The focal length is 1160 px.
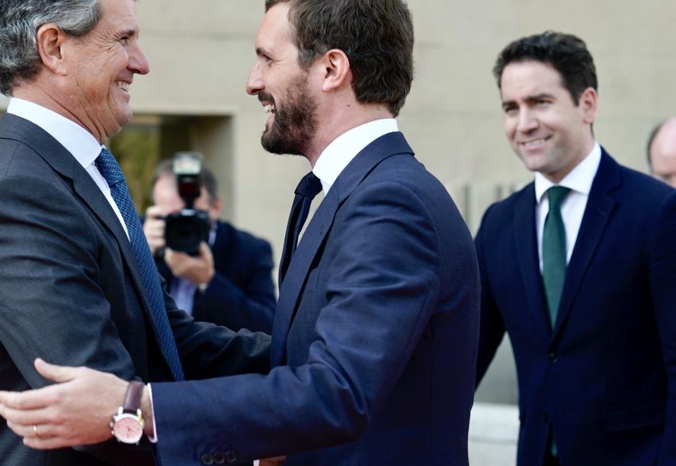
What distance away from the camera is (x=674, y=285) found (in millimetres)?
3358

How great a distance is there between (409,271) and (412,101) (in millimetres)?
6034

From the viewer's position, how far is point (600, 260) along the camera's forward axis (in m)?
3.51

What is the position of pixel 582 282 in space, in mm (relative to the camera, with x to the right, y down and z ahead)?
(742, 150, 3520)

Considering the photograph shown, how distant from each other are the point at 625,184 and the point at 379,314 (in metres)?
1.68

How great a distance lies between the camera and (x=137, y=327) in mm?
2514

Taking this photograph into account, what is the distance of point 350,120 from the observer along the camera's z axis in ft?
8.52

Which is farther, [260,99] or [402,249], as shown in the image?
[260,99]

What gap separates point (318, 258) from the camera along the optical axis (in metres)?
2.45

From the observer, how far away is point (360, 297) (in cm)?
220

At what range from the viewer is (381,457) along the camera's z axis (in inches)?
92.6

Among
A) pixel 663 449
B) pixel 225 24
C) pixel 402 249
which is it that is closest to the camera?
pixel 402 249

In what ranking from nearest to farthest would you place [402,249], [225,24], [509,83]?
[402,249] < [509,83] < [225,24]

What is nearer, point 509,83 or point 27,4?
point 27,4

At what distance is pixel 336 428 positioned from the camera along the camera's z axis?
2.15 m

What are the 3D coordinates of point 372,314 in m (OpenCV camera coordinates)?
(0.07, 0.16, 2.20)

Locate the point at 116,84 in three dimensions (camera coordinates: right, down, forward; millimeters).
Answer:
(-519, -349, 2702)

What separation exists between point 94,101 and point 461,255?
911 millimetres

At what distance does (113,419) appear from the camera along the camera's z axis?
214cm

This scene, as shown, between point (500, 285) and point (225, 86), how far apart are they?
164 inches

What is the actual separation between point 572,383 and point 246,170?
14.6 ft

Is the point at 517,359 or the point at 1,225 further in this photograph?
the point at 517,359

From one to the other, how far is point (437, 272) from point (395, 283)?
0.42ft
